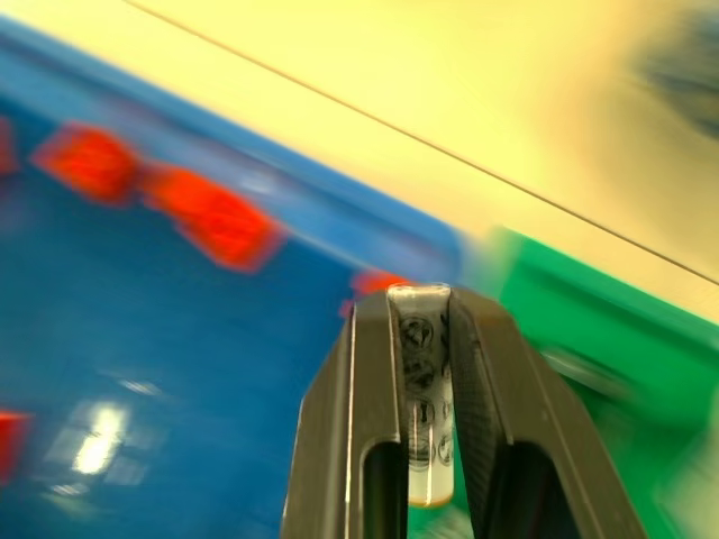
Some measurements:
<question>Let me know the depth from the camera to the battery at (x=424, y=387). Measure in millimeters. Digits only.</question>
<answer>96</answer>
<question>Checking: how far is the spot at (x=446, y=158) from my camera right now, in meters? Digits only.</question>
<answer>0.253</answer>
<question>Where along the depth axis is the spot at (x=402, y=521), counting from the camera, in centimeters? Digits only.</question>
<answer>6.3</answer>
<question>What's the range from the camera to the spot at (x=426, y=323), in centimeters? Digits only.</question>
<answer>9.4</answer>
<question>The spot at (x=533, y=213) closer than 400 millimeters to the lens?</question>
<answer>yes</answer>
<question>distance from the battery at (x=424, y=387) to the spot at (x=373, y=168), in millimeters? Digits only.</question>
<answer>169</answer>
